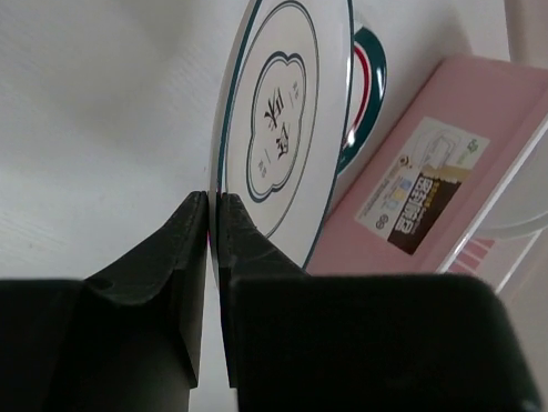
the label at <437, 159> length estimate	149 mm
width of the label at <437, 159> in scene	76 mm
